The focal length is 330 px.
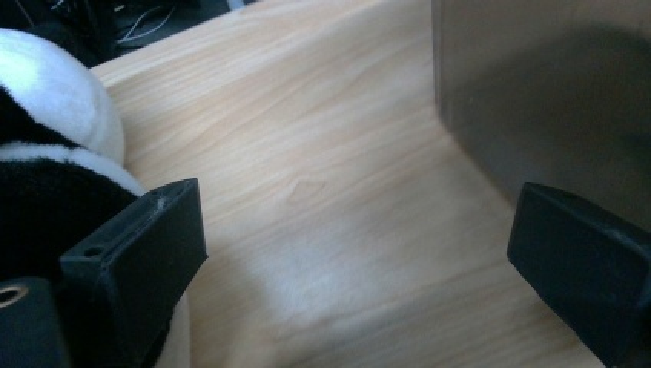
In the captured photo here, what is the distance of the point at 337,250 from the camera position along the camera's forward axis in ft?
0.488

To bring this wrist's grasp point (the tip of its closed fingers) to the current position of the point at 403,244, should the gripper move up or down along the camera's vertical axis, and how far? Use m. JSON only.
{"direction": "down", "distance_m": 0.019}

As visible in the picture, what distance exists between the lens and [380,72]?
0.667 ft

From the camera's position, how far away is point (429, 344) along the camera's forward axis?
12.3cm

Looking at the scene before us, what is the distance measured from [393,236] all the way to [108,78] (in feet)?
0.820

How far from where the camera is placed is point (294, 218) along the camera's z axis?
0.529 ft

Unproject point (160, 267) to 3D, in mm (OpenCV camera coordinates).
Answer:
(-36, 18, 73)

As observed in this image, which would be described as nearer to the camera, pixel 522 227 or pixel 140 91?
pixel 522 227

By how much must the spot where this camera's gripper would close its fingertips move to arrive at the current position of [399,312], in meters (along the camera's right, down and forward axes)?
(0.020, 0.043, 0.017)

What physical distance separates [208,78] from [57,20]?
1.238 metres

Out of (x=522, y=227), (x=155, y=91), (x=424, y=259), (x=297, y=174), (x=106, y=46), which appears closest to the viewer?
(x=522, y=227)

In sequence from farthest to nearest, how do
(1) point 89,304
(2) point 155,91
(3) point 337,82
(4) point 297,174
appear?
(2) point 155,91
(3) point 337,82
(4) point 297,174
(1) point 89,304

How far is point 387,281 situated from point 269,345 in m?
0.054

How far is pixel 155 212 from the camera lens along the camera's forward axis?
74 millimetres

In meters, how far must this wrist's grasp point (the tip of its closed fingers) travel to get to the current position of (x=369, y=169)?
0.058

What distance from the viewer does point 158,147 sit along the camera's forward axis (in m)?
0.205

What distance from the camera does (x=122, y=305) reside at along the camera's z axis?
0.061 metres

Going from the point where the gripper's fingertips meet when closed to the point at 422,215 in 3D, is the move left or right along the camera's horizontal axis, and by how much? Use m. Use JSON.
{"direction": "right", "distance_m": 0.034}

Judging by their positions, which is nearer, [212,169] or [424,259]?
[424,259]

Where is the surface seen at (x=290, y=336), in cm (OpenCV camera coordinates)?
(-1.4, 6.1, 13.3)

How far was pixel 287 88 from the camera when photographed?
0.212m

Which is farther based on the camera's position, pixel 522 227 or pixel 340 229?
pixel 340 229

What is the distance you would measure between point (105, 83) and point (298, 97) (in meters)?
0.162

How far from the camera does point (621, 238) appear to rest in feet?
0.206

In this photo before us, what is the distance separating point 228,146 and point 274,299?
0.095 meters

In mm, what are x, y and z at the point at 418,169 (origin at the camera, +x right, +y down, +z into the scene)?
(45, -7, 163)

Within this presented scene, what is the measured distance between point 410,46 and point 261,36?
0.362 feet
